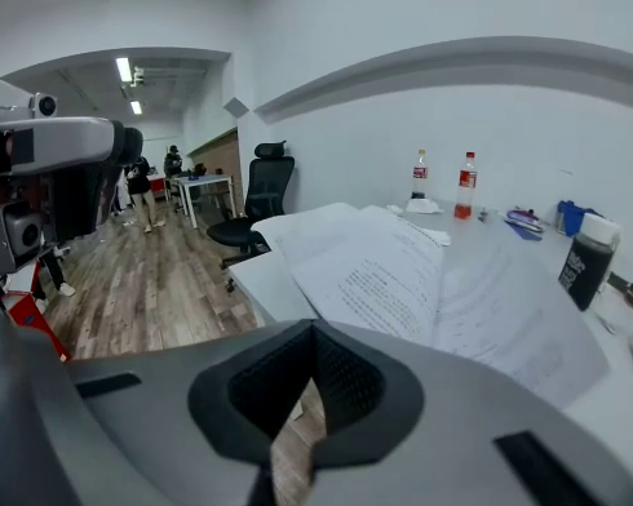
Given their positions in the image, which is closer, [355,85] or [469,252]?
[469,252]

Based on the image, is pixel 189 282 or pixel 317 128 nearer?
pixel 317 128

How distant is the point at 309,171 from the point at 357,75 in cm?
84.0

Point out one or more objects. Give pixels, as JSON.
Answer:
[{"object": "book", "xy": [411, 275]}]

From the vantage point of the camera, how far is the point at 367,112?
101.6cm

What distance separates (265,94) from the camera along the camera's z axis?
1.418 meters

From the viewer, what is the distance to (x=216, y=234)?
1408 mm

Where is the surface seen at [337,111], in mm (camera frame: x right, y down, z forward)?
(159, -984, 1160)

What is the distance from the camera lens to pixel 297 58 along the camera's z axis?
3.346 feet

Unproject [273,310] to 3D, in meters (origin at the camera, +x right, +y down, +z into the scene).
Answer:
(-0.063, 0.086, 0.285)

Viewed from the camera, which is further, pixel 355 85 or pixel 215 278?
pixel 215 278

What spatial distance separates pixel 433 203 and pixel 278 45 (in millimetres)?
1742

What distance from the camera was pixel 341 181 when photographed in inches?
54.14

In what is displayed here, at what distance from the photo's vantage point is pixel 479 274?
1.101 feet

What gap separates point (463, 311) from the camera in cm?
25.3

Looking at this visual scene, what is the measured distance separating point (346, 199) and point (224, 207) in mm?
1105

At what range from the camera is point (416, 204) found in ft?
2.392

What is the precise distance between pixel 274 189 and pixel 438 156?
129.6cm
